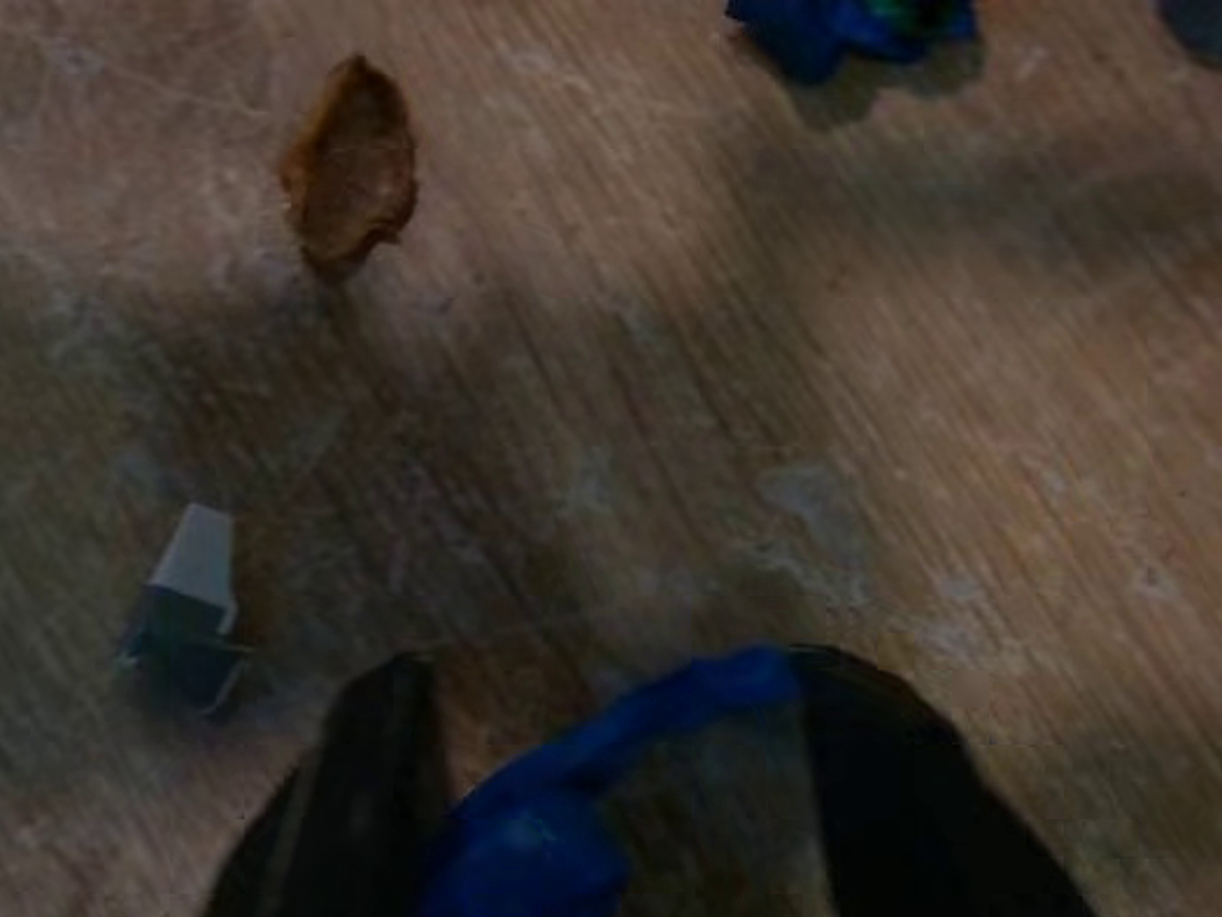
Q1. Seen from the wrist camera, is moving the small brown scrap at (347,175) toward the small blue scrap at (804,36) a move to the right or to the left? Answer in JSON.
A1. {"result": "right"}

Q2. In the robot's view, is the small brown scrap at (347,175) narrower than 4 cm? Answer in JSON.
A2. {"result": true}

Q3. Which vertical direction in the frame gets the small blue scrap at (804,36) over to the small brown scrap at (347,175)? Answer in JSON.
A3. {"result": "down"}

